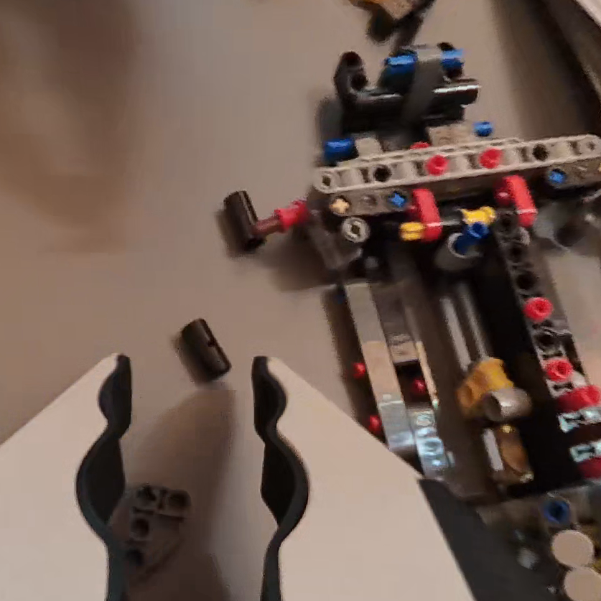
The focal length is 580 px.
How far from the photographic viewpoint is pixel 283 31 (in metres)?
0.222

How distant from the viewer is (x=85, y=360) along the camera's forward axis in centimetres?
15.2

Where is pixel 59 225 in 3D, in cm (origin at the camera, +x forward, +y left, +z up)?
(16.7, 7.1, 2.1)

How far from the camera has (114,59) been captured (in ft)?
0.647

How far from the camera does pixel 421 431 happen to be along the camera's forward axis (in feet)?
0.543

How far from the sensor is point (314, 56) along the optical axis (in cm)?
22.2

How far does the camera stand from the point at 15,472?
8.4cm

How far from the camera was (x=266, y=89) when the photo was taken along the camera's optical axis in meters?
0.210

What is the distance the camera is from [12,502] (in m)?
0.078

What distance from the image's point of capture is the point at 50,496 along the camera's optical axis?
0.080 metres
